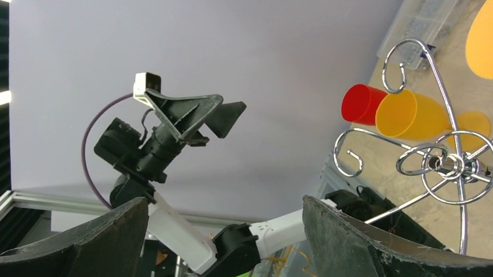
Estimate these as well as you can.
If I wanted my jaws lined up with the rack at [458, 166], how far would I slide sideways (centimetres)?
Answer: Roughly 16.7 centimetres right.
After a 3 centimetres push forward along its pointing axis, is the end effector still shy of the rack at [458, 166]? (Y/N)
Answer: Y
